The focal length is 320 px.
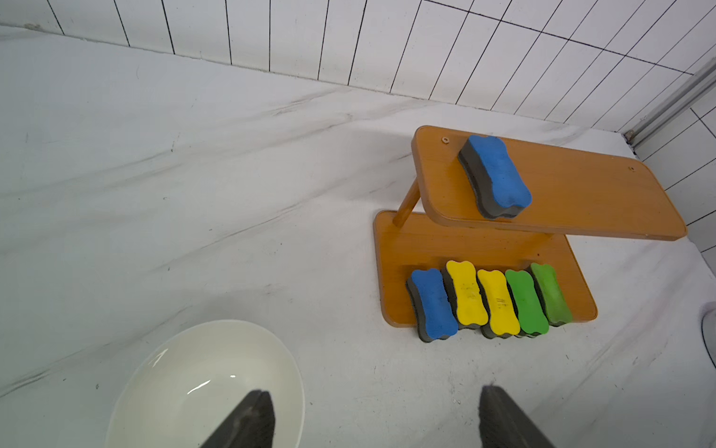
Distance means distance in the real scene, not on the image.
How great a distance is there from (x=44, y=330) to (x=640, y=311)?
67.5 cm

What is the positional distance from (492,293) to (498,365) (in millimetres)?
72

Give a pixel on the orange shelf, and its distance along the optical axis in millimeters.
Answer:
(586, 201), 291 millimeters

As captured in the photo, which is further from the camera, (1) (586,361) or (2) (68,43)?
(2) (68,43)

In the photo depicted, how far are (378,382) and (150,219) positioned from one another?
0.903ft

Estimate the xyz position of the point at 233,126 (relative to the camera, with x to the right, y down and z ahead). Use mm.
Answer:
(-159, -118, 415)

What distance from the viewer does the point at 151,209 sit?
336 mm

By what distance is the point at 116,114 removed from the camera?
0.381m

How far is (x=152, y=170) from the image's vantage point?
357 mm

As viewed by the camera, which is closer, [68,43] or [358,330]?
[358,330]

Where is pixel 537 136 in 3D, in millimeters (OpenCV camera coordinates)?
(333, -153, 579)

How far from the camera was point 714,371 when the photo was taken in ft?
1.369

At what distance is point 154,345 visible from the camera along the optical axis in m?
0.279

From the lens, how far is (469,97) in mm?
591

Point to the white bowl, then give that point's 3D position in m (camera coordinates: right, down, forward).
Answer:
[192, 378], at (-0.139, 0.121, 0.273)

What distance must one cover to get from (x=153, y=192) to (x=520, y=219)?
0.364 meters

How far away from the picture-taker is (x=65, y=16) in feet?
1.391

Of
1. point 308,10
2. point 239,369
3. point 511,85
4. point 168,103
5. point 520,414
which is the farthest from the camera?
point 511,85

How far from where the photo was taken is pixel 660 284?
1.555 ft
